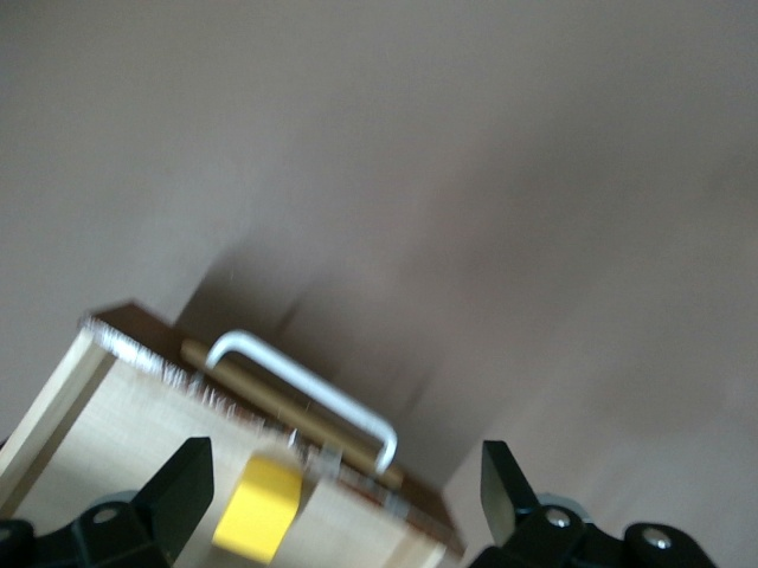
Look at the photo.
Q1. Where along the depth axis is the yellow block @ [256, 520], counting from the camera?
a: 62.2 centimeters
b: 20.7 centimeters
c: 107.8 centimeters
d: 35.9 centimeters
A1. d

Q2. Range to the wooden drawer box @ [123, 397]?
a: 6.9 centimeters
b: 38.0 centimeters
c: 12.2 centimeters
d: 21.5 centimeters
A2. b

